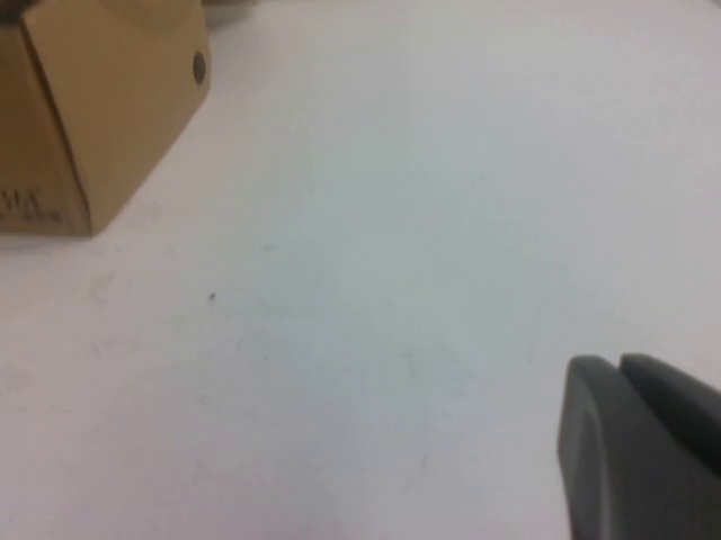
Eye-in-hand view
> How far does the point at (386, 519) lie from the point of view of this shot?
About 24 centimetres
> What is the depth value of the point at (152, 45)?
About 42 centimetres
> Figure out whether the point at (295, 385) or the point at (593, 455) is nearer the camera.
The point at (593, 455)
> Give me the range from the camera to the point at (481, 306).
About 32 centimetres
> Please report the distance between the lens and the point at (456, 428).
About 27 centimetres
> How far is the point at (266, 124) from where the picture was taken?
About 48 centimetres
